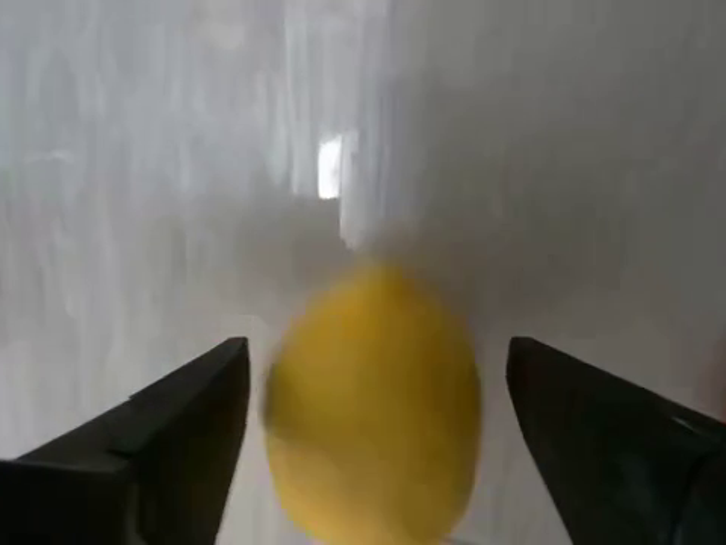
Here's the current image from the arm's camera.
The Euclidean distance from the gripper fingertips to the small yellow toy fruit is 0.6 inches.
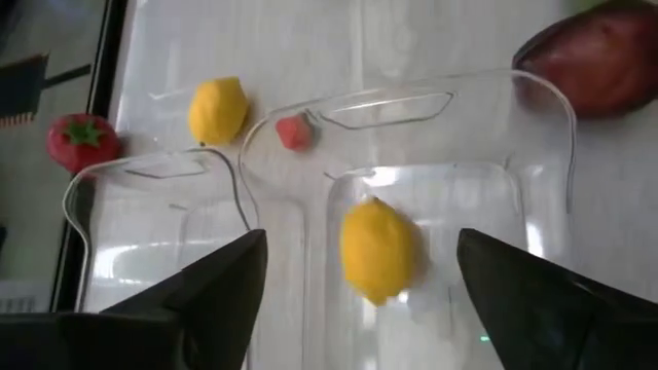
The Euclidean distance from the gripper fingertips to the small yellow toy fruit at (220,104) is 9.6 inches.
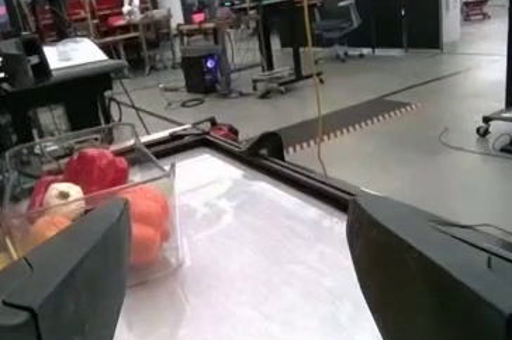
The Euclidean distance from the gripper fingertips to the red pepper at (96,169) is 16.7 inches.
